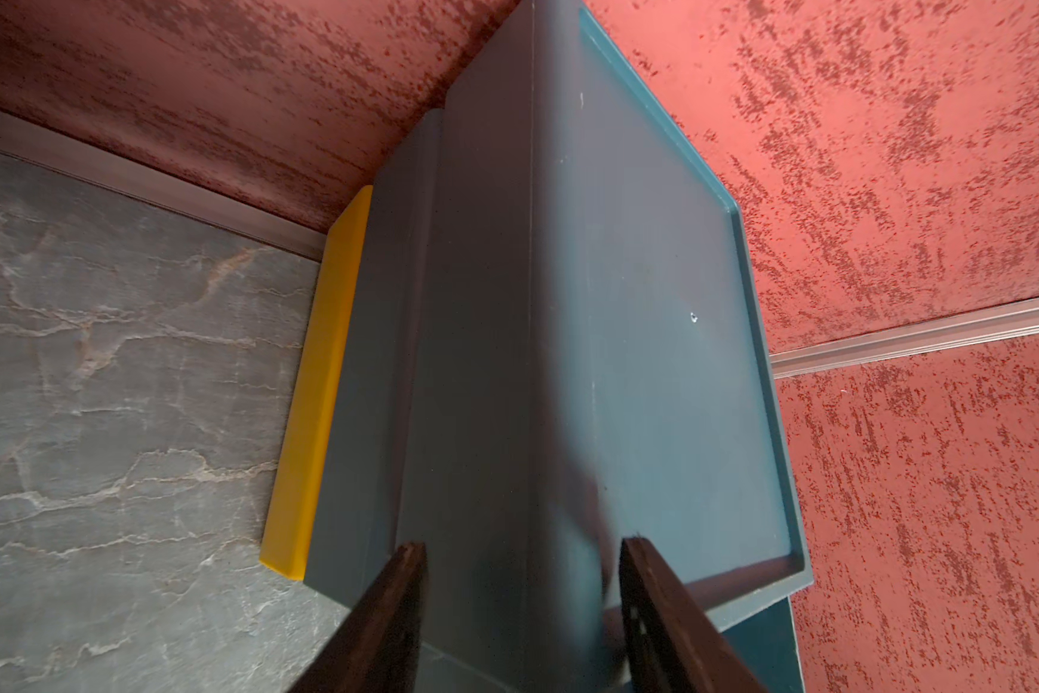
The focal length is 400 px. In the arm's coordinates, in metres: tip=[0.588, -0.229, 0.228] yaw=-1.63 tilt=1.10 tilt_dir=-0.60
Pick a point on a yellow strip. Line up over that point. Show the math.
Yellow strip: pixel (287, 534)
Going straight down, the gripper lands at: (524, 559)
Offset right in the picture ≈ -0.004 m
Offset up in the picture ≈ 0.001 m
Picture right, in the arm's axes = (cos(yaw), sin(yaw)) = (cos(-1.63), sin(-1.63)) = (-0.059, -0.998)
Picture up, in the arm's axes = (-sin(yaw), cos(yaw)) = (0.998, -0.059)
Move = offset right × picture right + offset up × picture up = -0.004 × (-0.059, -0.998) + 0.001 × (0.998, -0.059) = (0.001, 0.004) m
Goal = tip + move = (0.588, -0.229) + (0.001, 0.004) = (0.589, -0.225) m
Distance to move = √(0.001² + 0.004²) = 0.004 m
Lined up already (within 0.02 m)? 0.004 < 0.02, so yes
